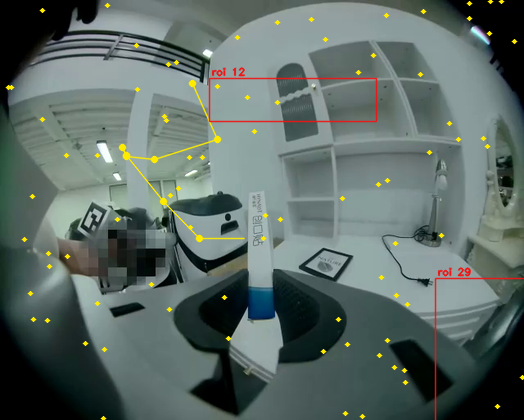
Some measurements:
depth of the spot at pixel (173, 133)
84.5 inches.
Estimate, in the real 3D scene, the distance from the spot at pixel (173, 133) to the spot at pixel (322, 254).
131.5 inches.
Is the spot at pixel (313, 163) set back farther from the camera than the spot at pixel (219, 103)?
No.
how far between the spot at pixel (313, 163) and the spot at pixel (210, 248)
34.6 inches.
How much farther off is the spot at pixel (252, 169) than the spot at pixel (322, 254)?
23.8 inches.
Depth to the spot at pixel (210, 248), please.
29.0 inches.
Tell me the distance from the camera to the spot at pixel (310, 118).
20.2 inches.
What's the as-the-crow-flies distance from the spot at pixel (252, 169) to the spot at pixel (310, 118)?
27.2 inches.
